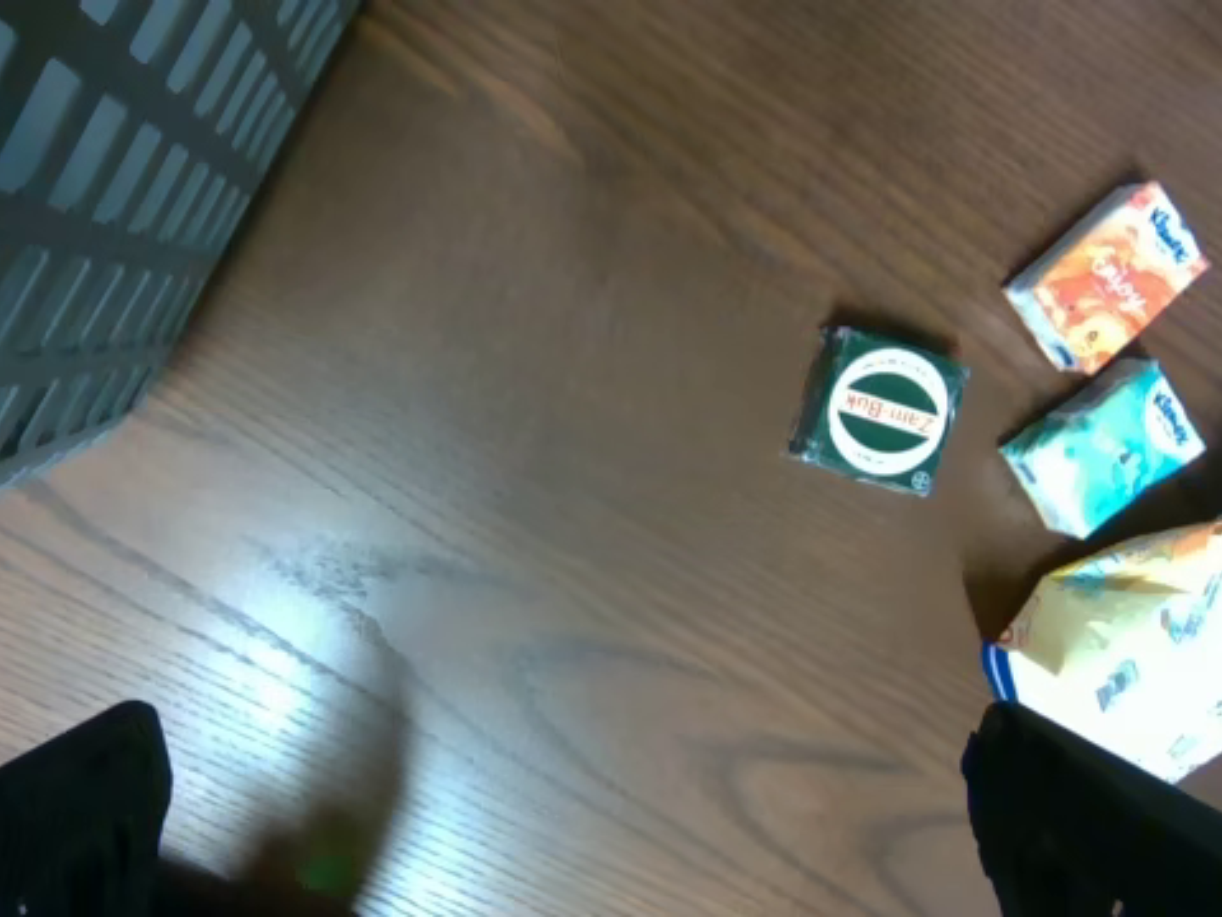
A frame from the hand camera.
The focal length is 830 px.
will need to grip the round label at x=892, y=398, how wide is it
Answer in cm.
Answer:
Roughly 5.4 centimeters.
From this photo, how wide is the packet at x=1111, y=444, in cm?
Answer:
Roughly 5.0 centimeters.
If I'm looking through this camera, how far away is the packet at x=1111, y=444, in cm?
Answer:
Roughly 36.7 centimeters.
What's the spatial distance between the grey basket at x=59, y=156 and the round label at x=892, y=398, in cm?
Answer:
Roughly 31.7 centimeters.
